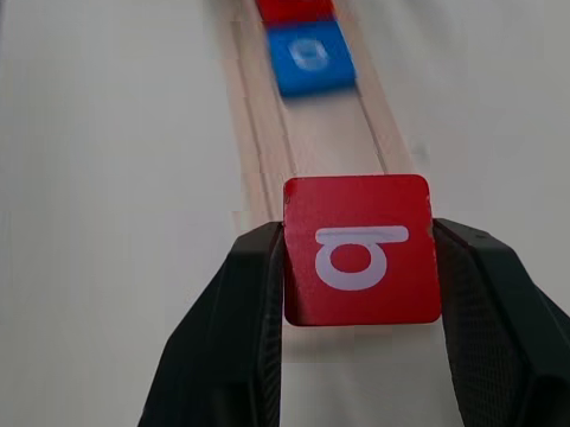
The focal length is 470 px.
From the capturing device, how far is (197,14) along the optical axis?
0.650ft

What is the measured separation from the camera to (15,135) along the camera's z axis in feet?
0.602

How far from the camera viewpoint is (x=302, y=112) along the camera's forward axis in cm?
17.4

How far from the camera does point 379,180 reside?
0.329 feet

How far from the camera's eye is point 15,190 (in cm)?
17.5

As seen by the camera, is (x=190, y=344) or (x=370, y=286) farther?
(x=370, y=286)

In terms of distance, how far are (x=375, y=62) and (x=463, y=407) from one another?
0.144m

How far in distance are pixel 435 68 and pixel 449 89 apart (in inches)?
0.45

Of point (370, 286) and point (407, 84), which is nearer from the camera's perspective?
point (370, 286)

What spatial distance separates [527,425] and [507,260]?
2.4 centimetres

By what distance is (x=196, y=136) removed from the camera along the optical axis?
0.177 m

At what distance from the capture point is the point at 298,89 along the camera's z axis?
175 mm

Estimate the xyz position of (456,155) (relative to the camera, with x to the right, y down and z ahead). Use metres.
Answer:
(0.065, -0.022, 0.172)

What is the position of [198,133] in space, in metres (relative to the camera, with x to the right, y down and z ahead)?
(-0.032, -0.030, 0.177)

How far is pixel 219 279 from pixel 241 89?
118mm

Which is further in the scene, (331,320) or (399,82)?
(399,82)

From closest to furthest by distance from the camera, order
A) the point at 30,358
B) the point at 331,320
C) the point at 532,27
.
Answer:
the point at 331,320 → the point at 30,358 → the point at 532,27

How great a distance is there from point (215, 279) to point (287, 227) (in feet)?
0.088

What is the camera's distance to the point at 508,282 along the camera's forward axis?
0.069 meters

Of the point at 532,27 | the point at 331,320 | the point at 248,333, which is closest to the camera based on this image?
the point at 248,333

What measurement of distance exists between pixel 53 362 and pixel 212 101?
0.105m

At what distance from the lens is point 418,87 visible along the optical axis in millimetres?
183

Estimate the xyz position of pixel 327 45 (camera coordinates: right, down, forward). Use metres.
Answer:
(0.017, -0.066, 0.180)
